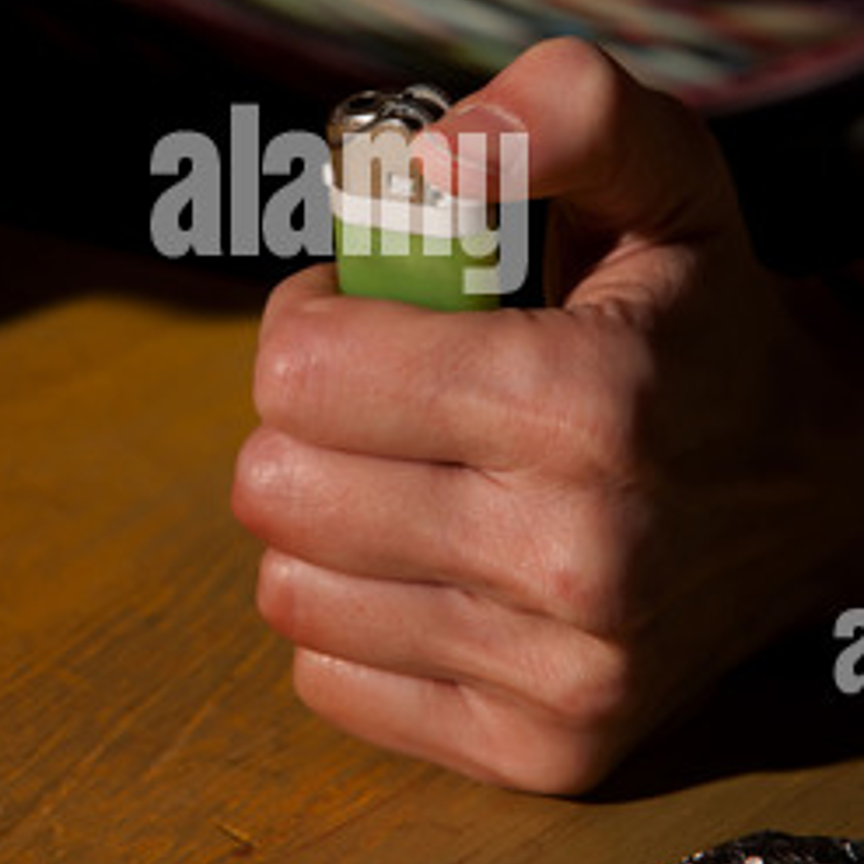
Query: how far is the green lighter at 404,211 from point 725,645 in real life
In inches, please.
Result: 3.3 inches
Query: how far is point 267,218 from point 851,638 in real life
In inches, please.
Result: 7.4 inches
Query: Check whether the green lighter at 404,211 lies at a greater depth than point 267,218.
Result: nope
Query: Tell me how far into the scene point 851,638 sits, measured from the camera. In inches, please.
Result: 19.9 inches
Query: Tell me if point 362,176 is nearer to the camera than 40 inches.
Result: yep
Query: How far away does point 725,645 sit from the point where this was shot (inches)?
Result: 19.2 inches
